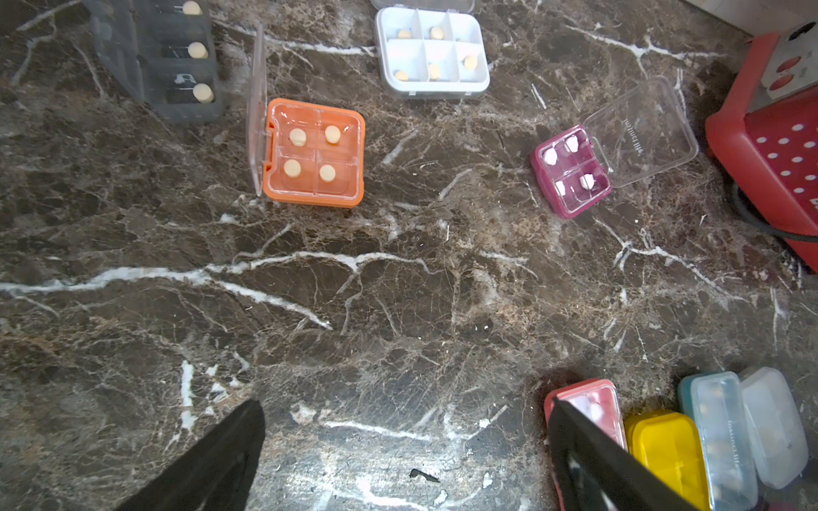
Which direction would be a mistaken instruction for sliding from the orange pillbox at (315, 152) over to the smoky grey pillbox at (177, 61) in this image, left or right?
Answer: right
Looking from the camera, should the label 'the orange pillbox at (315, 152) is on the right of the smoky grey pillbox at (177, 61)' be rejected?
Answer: no
